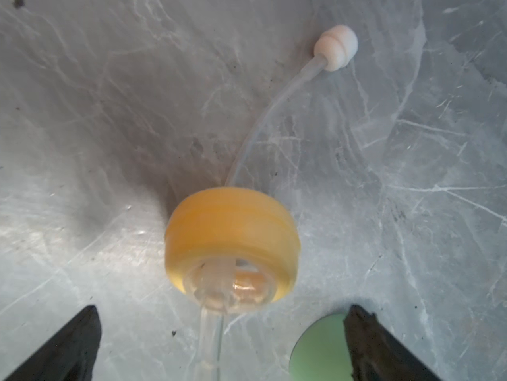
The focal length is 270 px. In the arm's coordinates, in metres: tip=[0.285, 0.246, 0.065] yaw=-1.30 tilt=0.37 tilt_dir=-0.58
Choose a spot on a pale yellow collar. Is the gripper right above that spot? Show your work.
Pale yellow collar: pixel (231, 233)
Where the gripper would land: (197, 247)
Gap right in the image ≈ 0.006 m
Gap up in the image ≈ 0.025 m
Image right, in the arm's axes = (cos(yaw), sin(yaw)) = (cos(-1.30), sin(-1.30)) = (0.267, -0.964)
Image up, in the arm's axes = (-sin(yaw), cos(yaw)) = (0.964, 0.267)
Move = gap right × image right + gap up × image up = 0.006 × (0.267, -0.964) + 0.025 × (0.964, 0.267) = (0.026, 0.001) m
New position = tip + move = (0.285, 0.246) + (0.026, 0.001) = (0.311, 0.247) m
Distance to move = √(0.026² + 0.001²) = 0.026 m
Lined up (within 0.02 m)? 0.026 ≥ 0.02, so no
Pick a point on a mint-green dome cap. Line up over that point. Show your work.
Mint-green dome cap: pixel (320, 360)
Where the gripper would land: (197, 247)
Gap right in the image ≈ 0.076 m
Gap up in the image ≈ -0.078 m
Image right, in the arm's axes = (cos(yaw), sin(yaw)) = (cos(-1.30), sin(-1.30)) = (0.267, -0.964)
Image up, in the arm's axes = (-sin(yaw), cos(yaw)) = (0.964, 0.267)
Move = gap right × image right + gap up × image up = 0.076 × (0.267, -0.964) + (-0.078) × (0.964, 0.267) = (-0.055, -0.094) m
New position = tip + move = (0.285, 0.246) + (-0.055, -0.094) = (0.230, 0.152) m
Distance to move = √((-0.055)² + (-0.094)²) = 0.109 m
Lined up before the move (within 0.02 m)? 0.109 ≥ 0.02, so no
